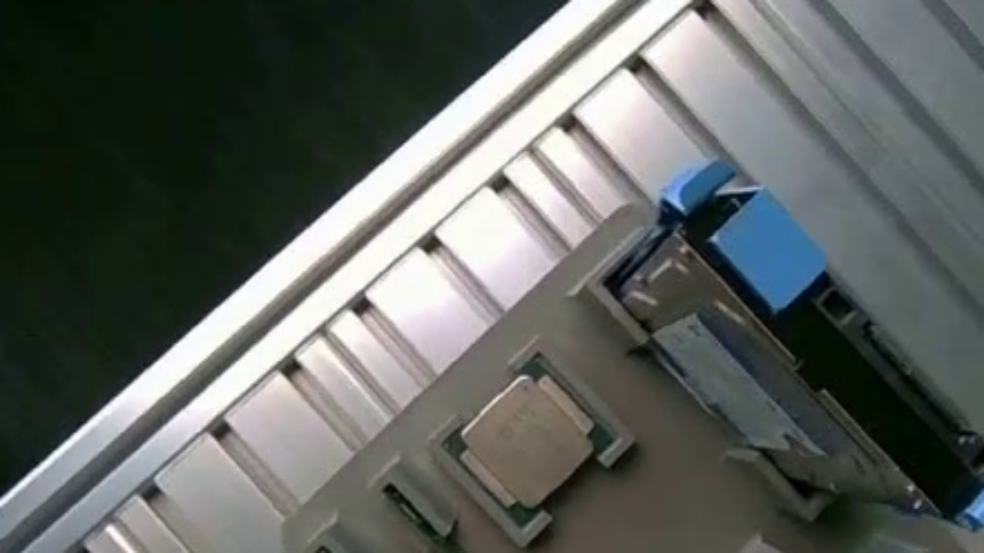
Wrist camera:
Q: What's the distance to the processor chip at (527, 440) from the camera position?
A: approx. 14.0 inches
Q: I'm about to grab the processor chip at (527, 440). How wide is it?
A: approx. 2.0 inches
